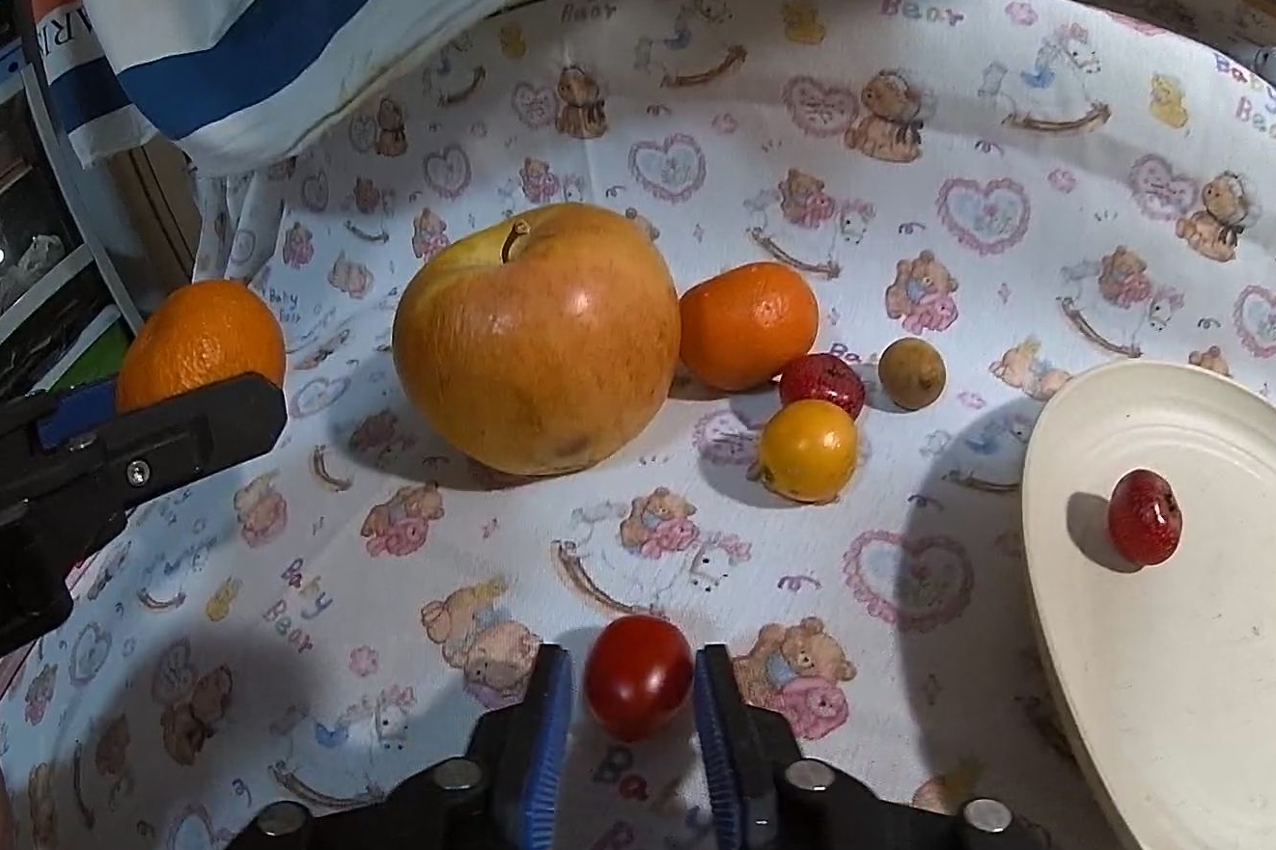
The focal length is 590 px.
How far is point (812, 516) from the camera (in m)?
0.16
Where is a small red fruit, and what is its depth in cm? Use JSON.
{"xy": [819, 382], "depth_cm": 16.7}
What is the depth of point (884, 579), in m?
0.14
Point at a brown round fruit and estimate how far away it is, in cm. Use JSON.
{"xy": [912, 373], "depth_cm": 17.1}
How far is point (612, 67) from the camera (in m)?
0.19
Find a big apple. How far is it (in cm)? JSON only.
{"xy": [536, 342], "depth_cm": 13.5}
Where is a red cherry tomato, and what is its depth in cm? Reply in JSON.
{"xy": [637, 675], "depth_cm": 11.7}
